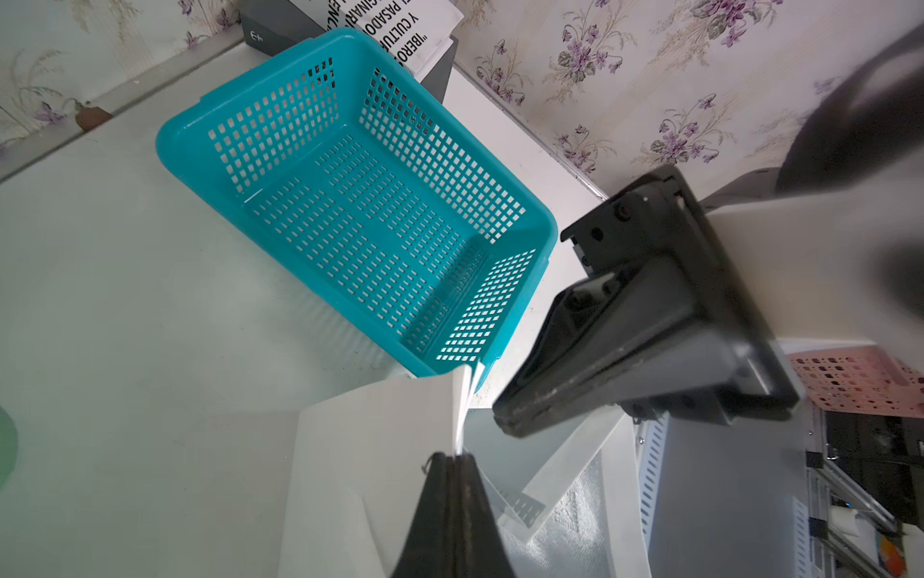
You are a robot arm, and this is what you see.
Along where the gripper points, the separation between its tips and the turquoise basket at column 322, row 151 is 15.8 inches.
To center on the turquoise basket, the arm must translate left.
In the gripper's camera frame, the direction toward the turquoise basket is up.
